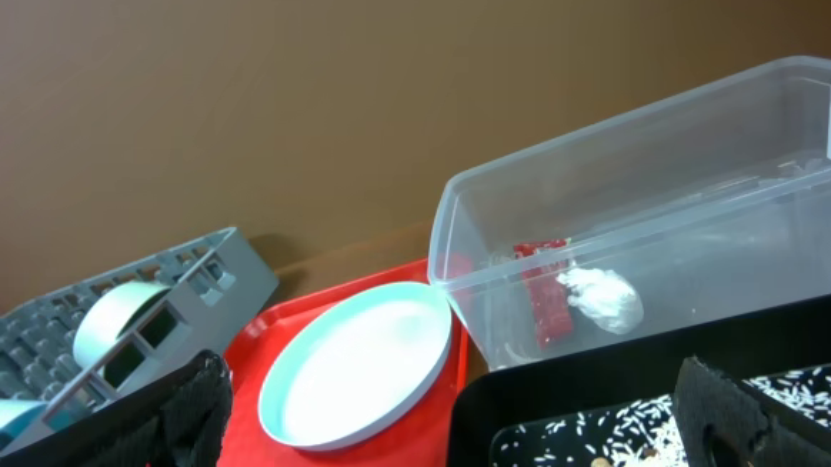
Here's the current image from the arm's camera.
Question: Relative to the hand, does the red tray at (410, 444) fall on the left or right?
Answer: left

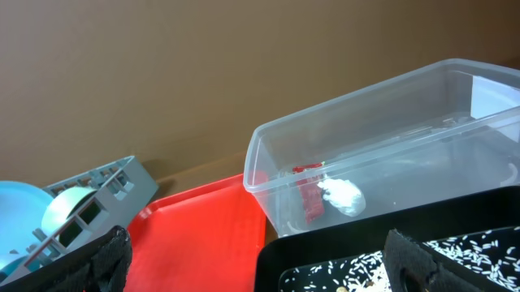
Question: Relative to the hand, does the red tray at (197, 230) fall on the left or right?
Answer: left

